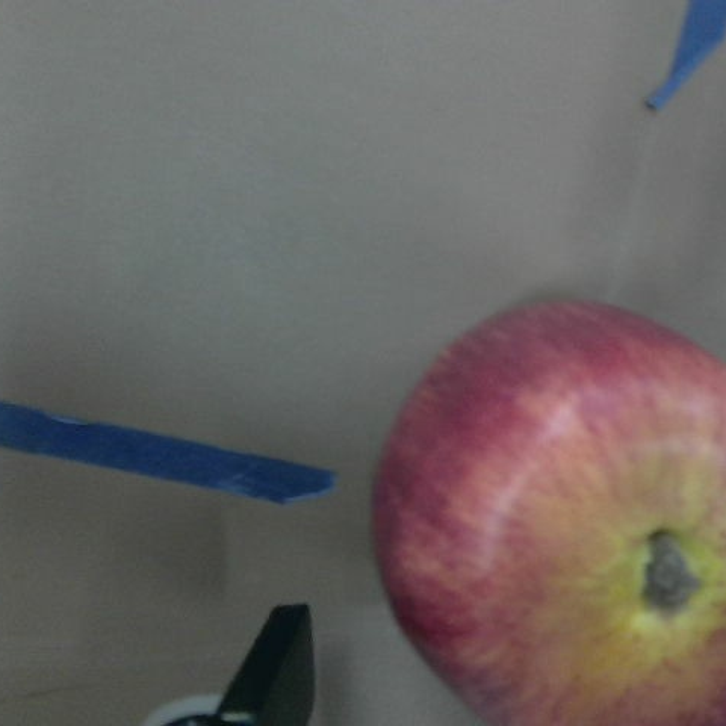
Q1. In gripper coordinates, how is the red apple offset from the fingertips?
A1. 10 millimeters to the right, 38 millimeters up, 40 millimeters back

